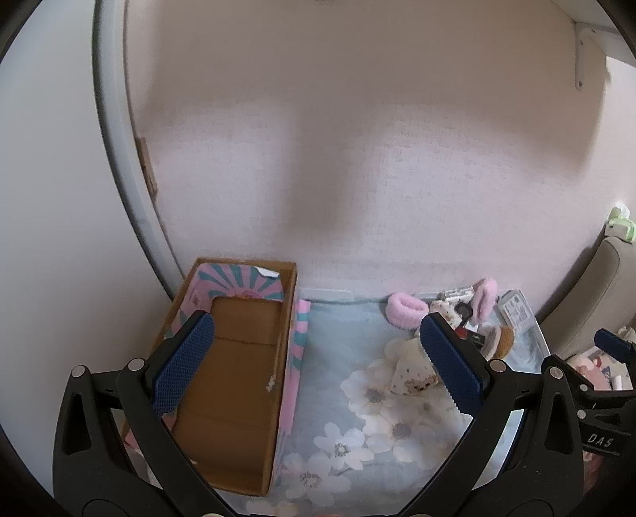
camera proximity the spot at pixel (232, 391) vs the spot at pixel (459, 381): The spot at pixel (459, 381).
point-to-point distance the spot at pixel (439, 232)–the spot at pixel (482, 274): 13.5 centimeters.
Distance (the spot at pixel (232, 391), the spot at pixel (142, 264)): 23.6 centimeters.
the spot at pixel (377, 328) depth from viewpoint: 39.1 centimeters.
